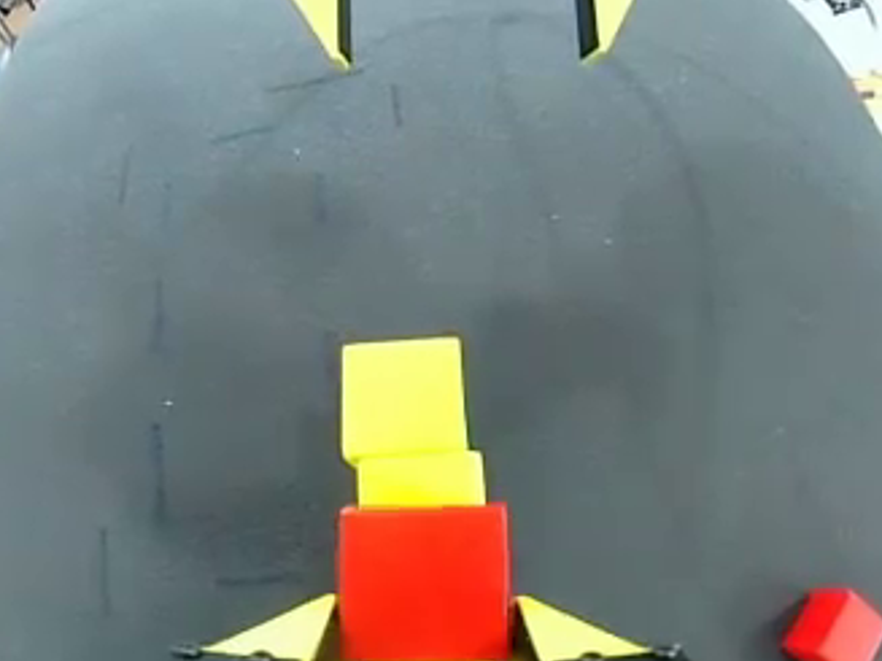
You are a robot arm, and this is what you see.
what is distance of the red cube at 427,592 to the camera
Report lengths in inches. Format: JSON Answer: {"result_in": 4.4}
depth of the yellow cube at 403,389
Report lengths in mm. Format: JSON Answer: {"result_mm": 142}
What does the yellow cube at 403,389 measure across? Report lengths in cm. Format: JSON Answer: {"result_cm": 3.0}
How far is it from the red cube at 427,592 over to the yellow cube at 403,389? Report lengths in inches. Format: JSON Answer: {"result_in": 2.0}
